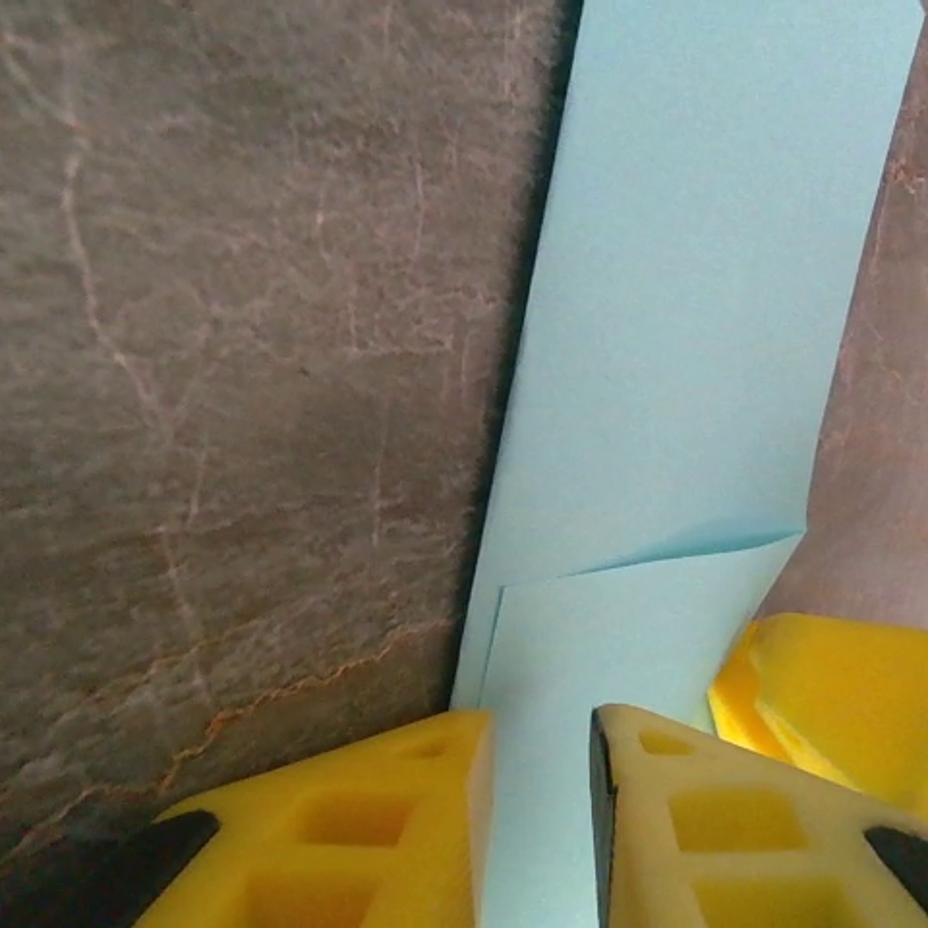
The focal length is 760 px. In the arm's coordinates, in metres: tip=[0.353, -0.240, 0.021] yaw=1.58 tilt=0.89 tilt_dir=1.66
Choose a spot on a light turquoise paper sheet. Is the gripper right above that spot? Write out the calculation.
Light turquoise paper sheet: pixel (725, 136)
Spot straight below the gripper: (481, 719)
Error right in the image ≈ 0.055 m
Error up in the image ≈ 0.070 m
Image right, in the arm's axes = (cos(yaw), sin(yaw)) = (cos(1.58), sin(1.58)) = (-0.009, 1.000)
Image up, in the arm's axes = (-sin(yaw), cos(yaw)) = (-1.000, -0.009)
Move = error right × image right + error up × image up = 0.055 × (-0.009, 1.000) + 0.070 × (-1.000, -0.009) = (-0.070, 0.054) m
Target = tip + move = (0.353, -0.240) + (-0.070, 0.054) = (0.283, -0.186) m
Distance to move = √((-0.070)² + 0.054²) = 0.088 m
Lined up (within 0.02 m)? 0.088 ≥ 0.02, so no
